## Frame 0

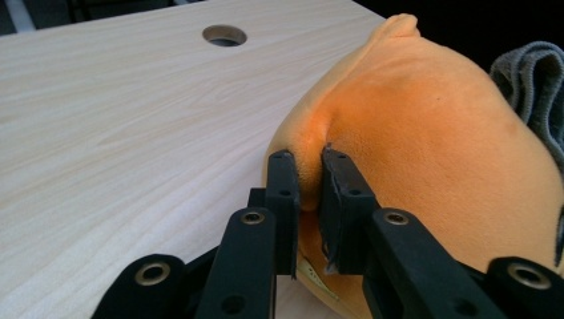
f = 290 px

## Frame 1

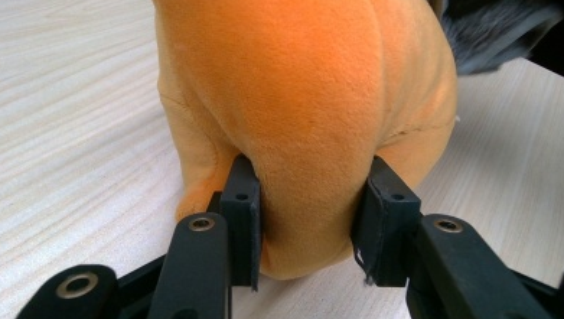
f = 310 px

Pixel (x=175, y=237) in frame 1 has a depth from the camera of 6.6 cm.
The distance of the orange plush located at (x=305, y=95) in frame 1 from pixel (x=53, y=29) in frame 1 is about 23.4 cm.
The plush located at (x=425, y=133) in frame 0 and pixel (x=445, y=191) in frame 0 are 2.2 cm apart.
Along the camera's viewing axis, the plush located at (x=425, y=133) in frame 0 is 10.7 cm out.
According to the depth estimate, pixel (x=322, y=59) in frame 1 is 7.2 cm from the camera.
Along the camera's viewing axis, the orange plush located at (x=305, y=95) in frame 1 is 7.3 cm out.
